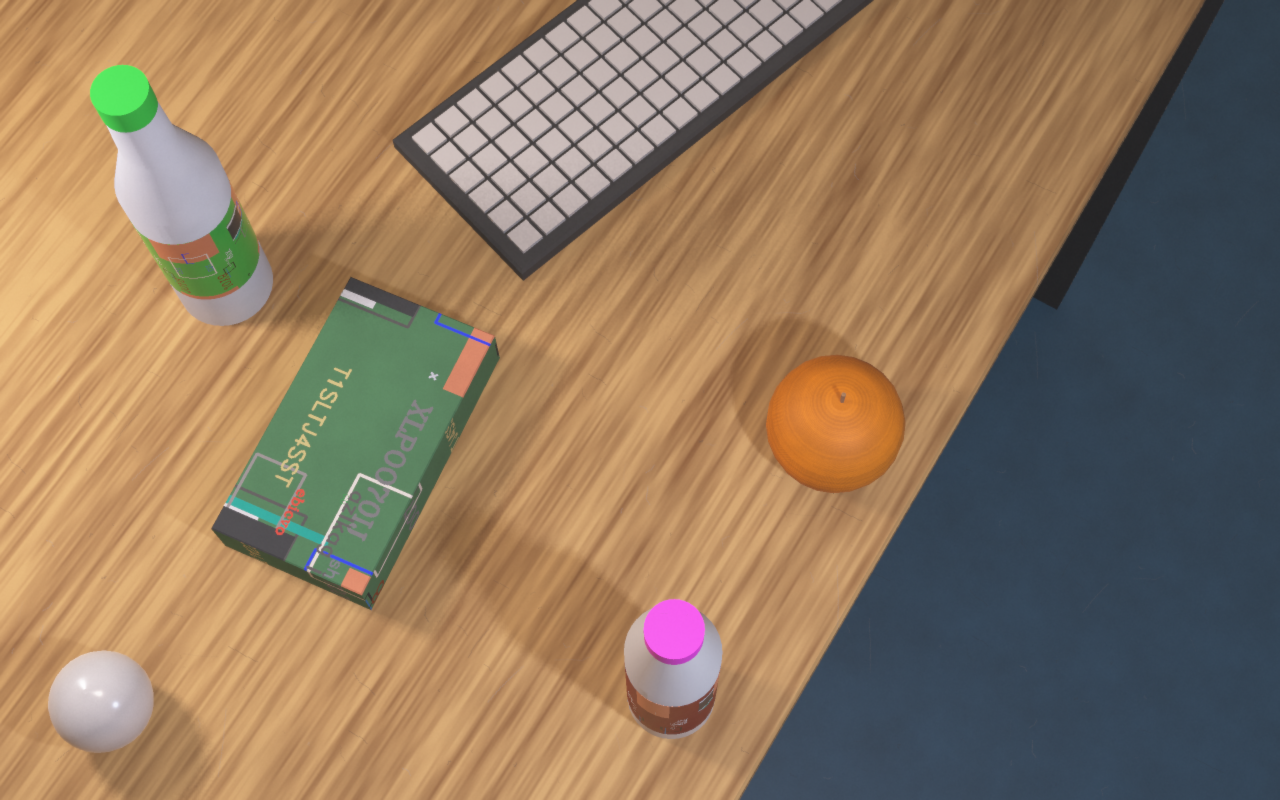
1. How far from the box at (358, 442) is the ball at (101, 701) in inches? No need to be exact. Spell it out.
Eight inches.
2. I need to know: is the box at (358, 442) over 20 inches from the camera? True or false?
True.
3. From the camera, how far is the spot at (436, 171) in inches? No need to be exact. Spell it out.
Forty-three inches.
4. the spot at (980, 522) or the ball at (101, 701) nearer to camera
The ball at (101, 701).
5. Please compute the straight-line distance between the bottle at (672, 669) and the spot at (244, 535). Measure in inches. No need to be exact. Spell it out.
Eleven inches.
